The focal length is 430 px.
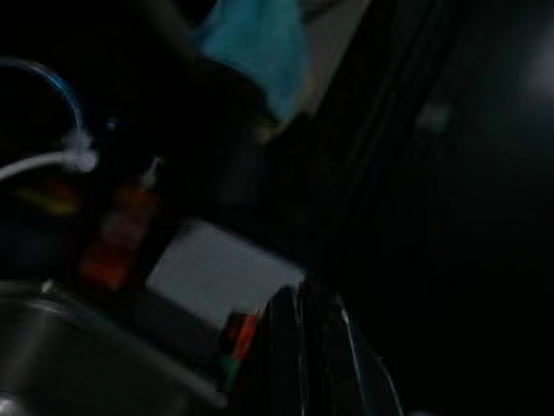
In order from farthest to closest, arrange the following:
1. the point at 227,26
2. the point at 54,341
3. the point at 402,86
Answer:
the point at 402,86
the point at 54,341
the point at 227,26

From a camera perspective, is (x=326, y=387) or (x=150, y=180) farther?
(x=150, y=180)

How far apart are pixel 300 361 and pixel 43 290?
0.69m

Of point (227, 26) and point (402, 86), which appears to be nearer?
point (227, 26)

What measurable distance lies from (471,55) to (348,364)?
874 mm

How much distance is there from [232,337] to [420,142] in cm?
50.3

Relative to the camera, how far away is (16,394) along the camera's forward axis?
0.61 metres

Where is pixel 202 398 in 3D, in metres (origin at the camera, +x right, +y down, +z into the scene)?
(-0.108, 0.278, 0.609)

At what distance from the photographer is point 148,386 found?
61.8 centimetres

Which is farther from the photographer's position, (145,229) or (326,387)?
(145,229)

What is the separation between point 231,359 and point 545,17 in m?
0.84

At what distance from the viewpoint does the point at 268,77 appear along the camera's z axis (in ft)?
1.86

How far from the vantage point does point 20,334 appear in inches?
23.95

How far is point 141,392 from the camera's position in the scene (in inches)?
24.31

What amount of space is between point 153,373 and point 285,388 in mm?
621

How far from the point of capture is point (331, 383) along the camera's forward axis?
7.1 centimetres

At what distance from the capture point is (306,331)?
0.09m

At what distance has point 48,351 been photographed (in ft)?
2.06

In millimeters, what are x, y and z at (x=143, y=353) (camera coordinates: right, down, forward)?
(-202, 220, 630)

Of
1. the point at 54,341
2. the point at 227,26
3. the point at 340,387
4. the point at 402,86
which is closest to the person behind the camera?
the point at 340,387

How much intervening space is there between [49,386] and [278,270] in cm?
44.3

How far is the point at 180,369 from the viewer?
63.3 centimetres

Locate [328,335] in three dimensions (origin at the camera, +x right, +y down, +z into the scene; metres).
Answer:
(0.010, 0.024, 0.081)
